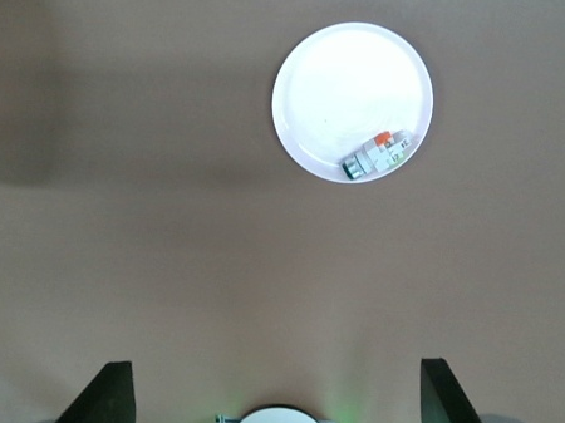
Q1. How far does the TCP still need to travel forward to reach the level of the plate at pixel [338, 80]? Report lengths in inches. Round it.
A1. 16

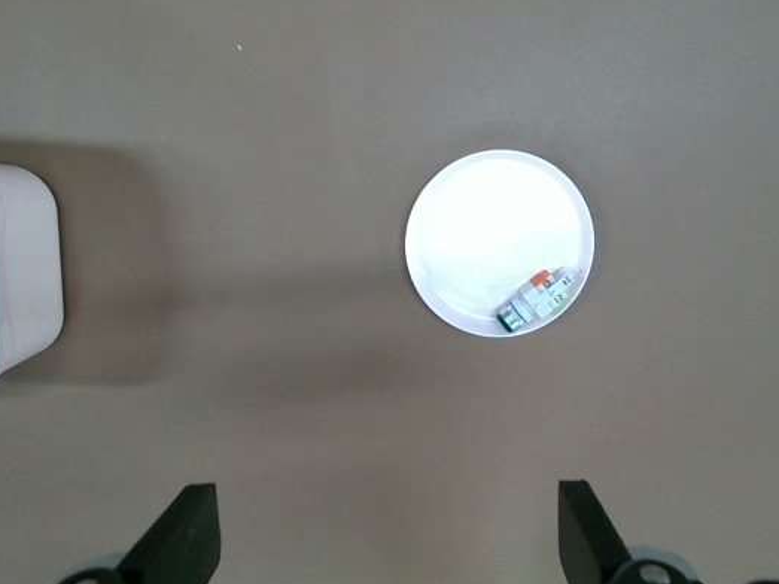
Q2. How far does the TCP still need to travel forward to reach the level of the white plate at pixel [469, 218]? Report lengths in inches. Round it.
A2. 17

